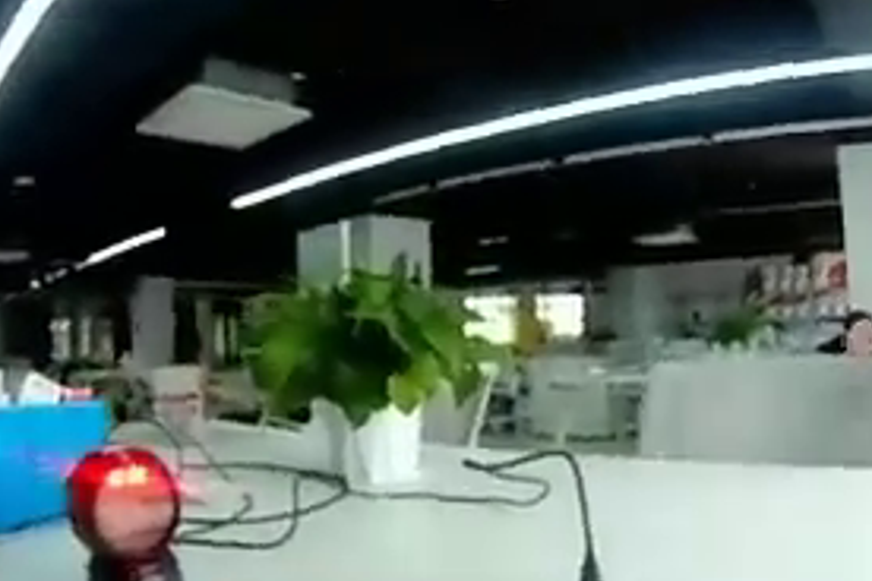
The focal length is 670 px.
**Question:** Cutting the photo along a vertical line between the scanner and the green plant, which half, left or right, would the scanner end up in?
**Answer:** left

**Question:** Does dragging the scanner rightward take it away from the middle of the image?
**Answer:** no

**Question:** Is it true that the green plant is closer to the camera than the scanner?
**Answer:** no

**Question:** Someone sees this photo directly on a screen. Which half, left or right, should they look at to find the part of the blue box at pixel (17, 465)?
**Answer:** left

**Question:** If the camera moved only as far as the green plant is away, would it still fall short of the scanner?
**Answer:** no

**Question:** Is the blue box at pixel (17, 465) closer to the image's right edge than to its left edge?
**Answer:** no

